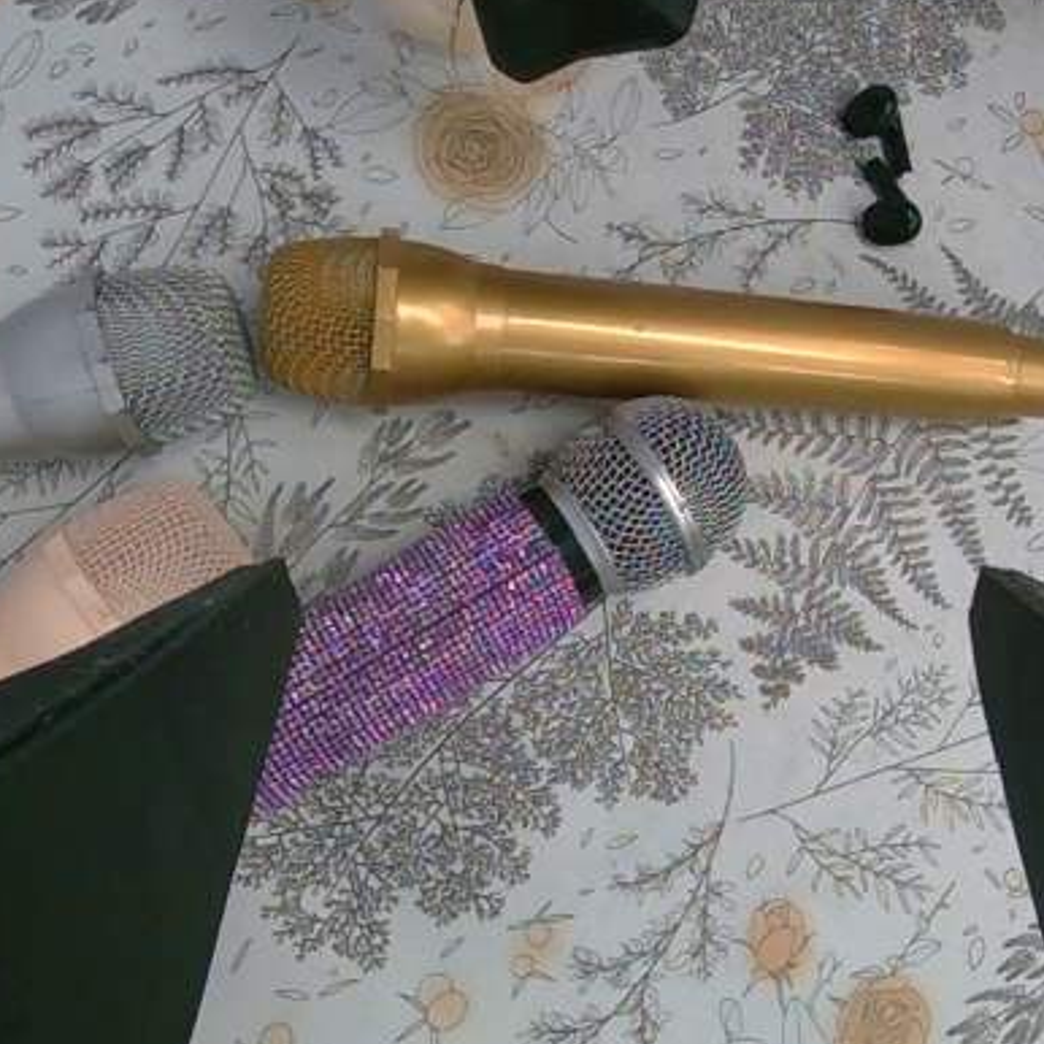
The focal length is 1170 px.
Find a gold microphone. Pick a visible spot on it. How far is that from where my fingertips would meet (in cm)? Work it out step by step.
Where the fingertips would meet: at (626, 597), depth: about 14.9 cm
Gold microphone: at (396, 323), depth: about 29.5 cm
Ahead = object depth - fingertip depth = 29.5 - 14.9 = 14.6 cm
Right of the fingertips: about -6.1 cm
Down from the fingertips: about -5.1 cm
Straight-line distance = sqrt(ahead^2 + right^2 + down^2) = sqrt(14.6^2 + (-6.1)^2 + (-5.1)^2) = 16.6 cm
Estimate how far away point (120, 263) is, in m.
0.33
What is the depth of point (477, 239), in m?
0.35
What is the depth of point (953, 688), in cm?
34.9
